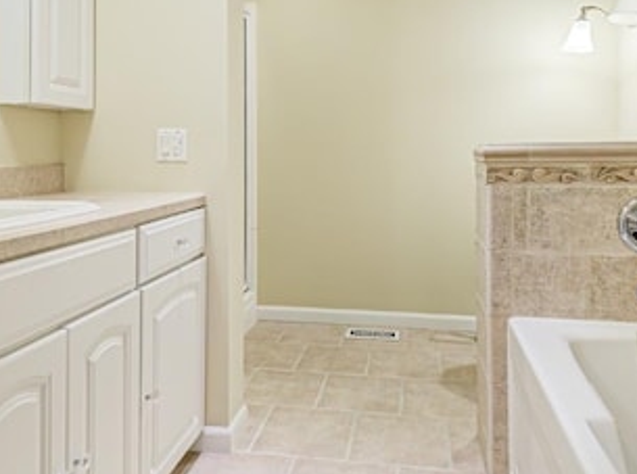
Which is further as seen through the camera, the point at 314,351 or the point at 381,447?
the point at 314,351

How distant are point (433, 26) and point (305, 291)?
1673 mm

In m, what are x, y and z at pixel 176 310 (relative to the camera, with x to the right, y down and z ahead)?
(-0.42, 0.20, 1.74)

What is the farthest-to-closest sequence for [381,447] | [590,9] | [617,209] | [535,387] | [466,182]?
1. [466,182]
2. [590,9]
3. [381,447]
4. [617,209]
5. [535,387]

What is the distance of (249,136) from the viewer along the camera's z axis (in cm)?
337

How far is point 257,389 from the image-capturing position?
254cm

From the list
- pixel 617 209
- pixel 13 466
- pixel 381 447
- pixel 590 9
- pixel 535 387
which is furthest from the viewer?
pixel 590 9

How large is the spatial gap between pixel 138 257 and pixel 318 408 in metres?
1.16

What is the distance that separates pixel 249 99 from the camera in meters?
3.33

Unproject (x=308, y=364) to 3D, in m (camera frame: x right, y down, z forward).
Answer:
(-0.05, 0.58, 2.82)

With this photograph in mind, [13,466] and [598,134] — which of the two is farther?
[598,134]

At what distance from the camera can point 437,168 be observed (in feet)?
10.5

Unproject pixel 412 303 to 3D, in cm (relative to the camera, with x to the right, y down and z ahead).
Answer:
(53, 36, 332)

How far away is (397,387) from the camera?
2.57 m

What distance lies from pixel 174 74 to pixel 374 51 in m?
1.58

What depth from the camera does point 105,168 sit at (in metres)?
2.03

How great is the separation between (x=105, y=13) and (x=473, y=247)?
7.17 feet

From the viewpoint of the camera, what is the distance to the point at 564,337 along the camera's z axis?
159 centimetres

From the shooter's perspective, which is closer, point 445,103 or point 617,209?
point 617,209

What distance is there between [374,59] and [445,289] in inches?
53.0

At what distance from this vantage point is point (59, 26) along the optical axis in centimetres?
178

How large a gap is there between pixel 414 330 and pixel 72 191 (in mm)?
1994

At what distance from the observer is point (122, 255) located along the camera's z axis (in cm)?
141
